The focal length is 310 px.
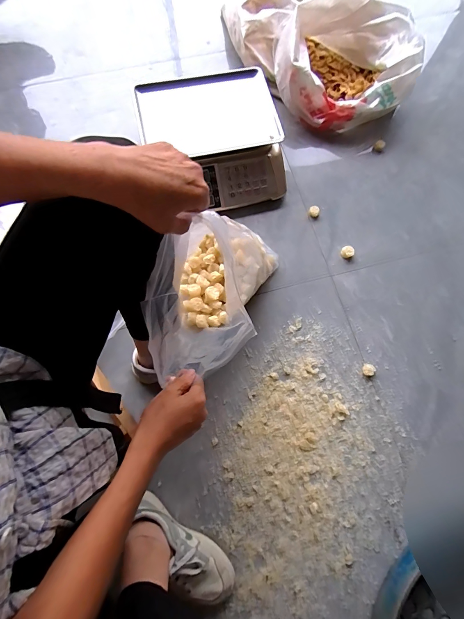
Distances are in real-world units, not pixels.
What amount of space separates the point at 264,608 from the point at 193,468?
0.27 meters

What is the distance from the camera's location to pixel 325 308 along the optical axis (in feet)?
2.41

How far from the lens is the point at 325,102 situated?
0.79 m

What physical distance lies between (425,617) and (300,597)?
0.23 meters

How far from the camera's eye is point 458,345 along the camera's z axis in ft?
2.35

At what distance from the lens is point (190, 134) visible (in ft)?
2.76

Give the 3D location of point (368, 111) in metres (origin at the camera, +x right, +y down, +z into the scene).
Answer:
(0.350, -0.507, 0.783)

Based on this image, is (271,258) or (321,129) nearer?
(271,258)

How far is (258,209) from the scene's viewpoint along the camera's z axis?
0.78 meters

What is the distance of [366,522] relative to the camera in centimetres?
62.6

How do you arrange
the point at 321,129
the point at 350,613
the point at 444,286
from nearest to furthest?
the point at 350,613
the point at 444,286
the point at 321,129

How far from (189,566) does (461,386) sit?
25.77 inches

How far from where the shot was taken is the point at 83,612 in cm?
26.8

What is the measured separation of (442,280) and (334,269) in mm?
259

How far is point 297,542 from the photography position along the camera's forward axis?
2.016ft

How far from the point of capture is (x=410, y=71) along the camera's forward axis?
2.449ft

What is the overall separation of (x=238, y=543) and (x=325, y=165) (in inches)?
35.31

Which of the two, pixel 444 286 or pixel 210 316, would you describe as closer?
pixel 210 316

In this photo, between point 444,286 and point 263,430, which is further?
point 444,286

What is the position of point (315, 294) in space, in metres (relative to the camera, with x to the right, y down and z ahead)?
(0.200, -0.037, 0.741)

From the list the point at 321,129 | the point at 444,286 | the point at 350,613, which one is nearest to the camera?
the point at 350,613

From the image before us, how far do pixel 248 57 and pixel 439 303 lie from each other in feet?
2.68

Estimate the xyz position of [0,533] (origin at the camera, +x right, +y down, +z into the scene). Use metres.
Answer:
(-0.151, 0.146, 0.202)
